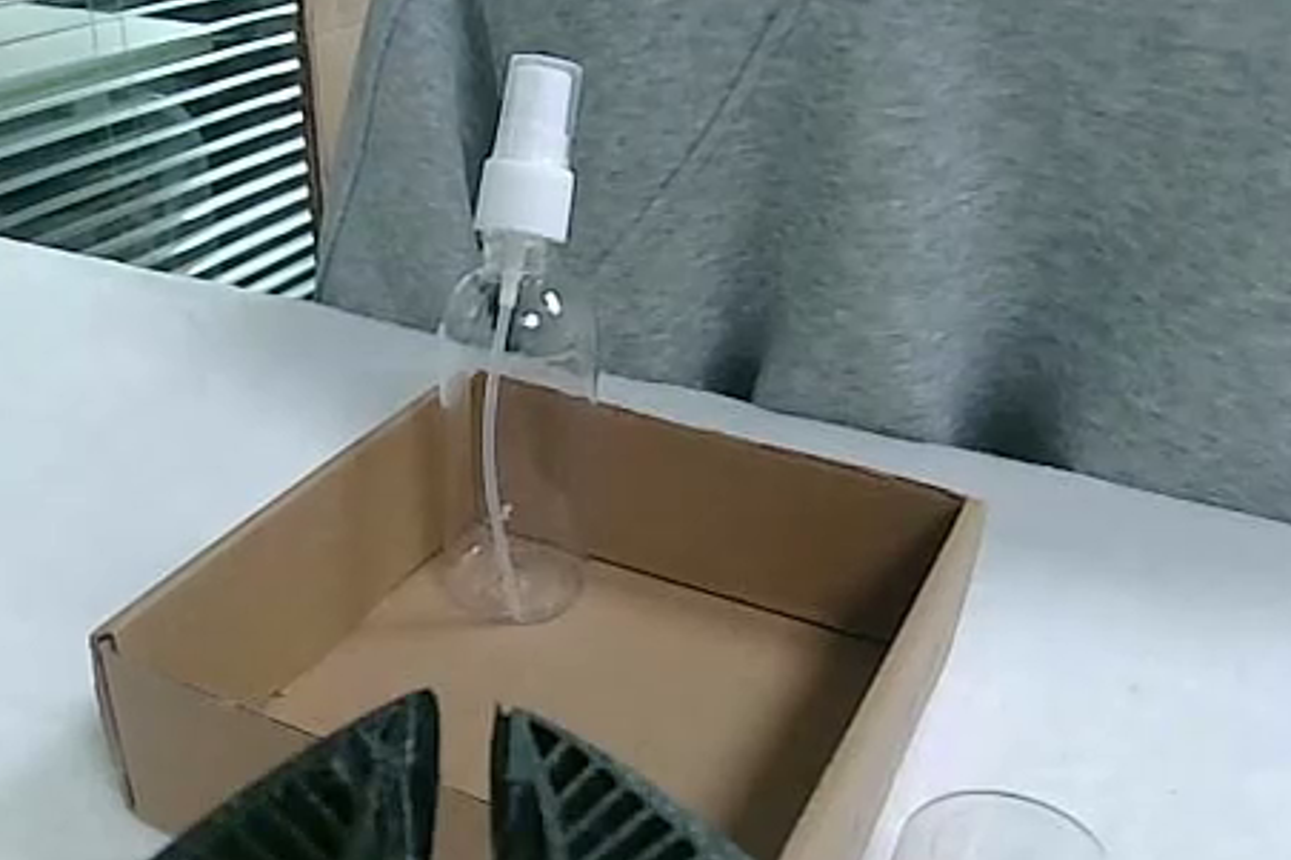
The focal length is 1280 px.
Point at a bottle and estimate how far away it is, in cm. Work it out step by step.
Location: (518, 321)
Edges: (516, 58), (516, 621)
Apparent size = 621 - 58 = 563 px
Real size ≈ 15.1 cm
Depth = focal length × real size / apparent size = 1280 × 15.1 / 563 = 34.3 cm
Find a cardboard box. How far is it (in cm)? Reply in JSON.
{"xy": [755, 641], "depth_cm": 37.0}
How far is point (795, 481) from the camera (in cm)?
34.7
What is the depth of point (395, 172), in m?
0.540
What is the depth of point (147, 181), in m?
1.056
